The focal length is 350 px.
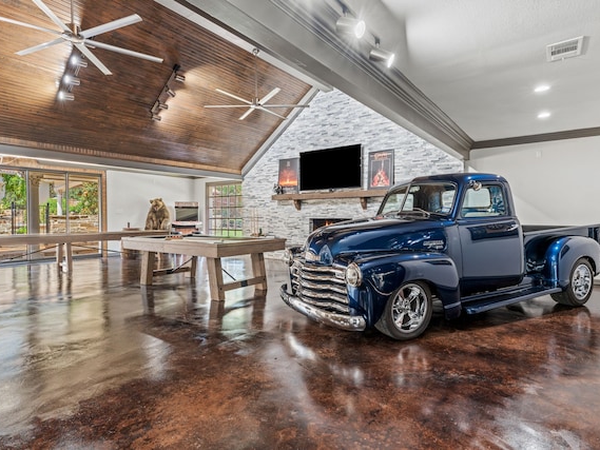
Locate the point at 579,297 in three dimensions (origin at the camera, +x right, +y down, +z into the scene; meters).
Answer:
(3.42, 0.89, 4.27)

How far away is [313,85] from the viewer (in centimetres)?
857

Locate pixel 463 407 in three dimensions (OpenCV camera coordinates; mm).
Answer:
(960, 1071, 2060)

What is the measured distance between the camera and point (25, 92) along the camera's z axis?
593cm

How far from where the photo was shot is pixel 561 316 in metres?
3.91

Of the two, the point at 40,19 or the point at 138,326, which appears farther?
the point at 40,19

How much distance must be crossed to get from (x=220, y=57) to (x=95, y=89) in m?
2.27

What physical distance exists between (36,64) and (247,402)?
20.2 ft

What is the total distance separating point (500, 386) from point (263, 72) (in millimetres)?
6990

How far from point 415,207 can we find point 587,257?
2.34m

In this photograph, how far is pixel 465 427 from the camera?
1.86 m

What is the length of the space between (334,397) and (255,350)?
1.00 m

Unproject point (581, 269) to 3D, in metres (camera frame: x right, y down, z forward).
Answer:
(3.44, 0.54, 4.26)

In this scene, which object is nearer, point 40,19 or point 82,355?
point 82,355

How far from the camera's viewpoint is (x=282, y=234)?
956cm

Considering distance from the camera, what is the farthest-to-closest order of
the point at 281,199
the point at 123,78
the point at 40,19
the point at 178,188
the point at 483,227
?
the point at 178,188 > the point at 281,199 > the point at 123,78 > the point at 40,19 > the point at 483,227

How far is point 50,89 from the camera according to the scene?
601cm

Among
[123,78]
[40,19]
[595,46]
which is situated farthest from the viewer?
[123,78]

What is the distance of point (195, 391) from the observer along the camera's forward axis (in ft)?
7.52

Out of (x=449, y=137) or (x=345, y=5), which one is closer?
(x=345, y=5)

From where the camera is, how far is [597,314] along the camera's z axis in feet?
13.1

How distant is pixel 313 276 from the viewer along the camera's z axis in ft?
10.8

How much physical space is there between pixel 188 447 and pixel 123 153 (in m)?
7.94
